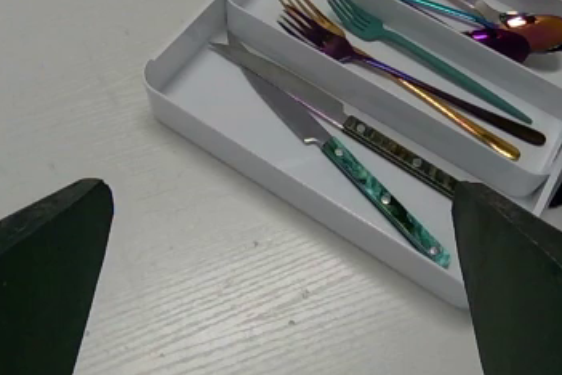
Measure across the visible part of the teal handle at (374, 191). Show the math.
True span ≈ 11.6 cm
Opposite edges: (326, 142), (447, 266)
Span in pixels = sqrt((447 - 326)^2 + (266 - 142)^2) = 173 px
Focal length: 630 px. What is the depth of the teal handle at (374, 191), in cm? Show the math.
Distance = focal length * true span / span in pixels = 630 * 11.6 / 173 = 42.2 cm
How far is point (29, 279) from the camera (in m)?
0.108
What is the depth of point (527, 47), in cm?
47.3
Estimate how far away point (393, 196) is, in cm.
43.1
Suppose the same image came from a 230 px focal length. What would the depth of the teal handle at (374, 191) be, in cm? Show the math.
Distance = focal length * true span / span in pixels = 230 * 11.6 / 173 = 15.4 cm
